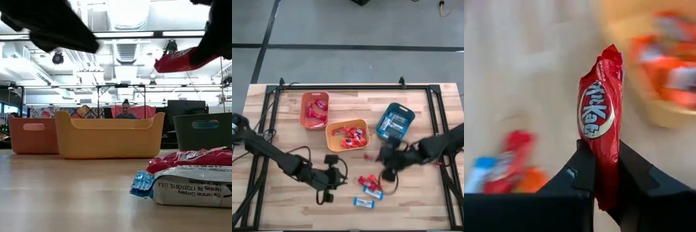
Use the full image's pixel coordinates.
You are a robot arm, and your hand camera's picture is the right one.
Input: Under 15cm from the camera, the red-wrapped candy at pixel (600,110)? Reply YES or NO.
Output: YES
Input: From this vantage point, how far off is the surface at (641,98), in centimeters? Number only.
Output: 24.9
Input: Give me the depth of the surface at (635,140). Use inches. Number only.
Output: 9.8
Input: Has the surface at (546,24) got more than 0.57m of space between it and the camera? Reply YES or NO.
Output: NO
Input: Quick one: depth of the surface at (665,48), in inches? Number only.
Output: 9.6
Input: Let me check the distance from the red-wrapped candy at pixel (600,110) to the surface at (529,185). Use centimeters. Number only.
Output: 15.2
